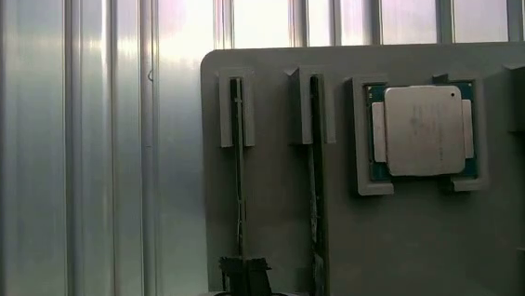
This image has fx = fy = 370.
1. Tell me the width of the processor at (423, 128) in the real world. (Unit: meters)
approximately 0.050 m
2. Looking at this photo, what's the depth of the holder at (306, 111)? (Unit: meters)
approximately 0.165 m
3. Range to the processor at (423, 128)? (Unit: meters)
approximately 0.170 m
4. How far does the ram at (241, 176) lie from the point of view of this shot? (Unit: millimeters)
approximately 167 mm
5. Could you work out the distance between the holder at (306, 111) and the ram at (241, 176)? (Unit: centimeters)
approximately 4.2 cm
